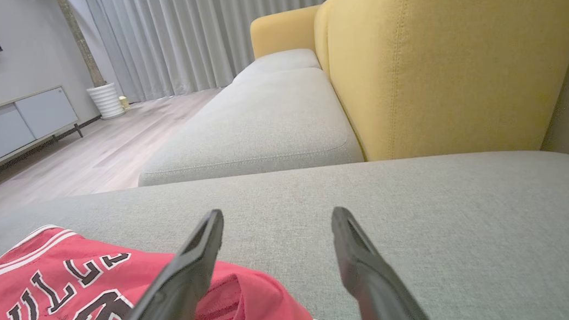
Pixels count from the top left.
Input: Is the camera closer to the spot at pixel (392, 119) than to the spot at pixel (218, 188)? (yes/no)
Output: No
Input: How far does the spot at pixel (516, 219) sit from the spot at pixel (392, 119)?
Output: 29.5cm
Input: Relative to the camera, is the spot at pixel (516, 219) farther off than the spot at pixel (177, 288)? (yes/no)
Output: Yes
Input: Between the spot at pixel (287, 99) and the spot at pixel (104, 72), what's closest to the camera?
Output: The spot at pixel (287, 99)
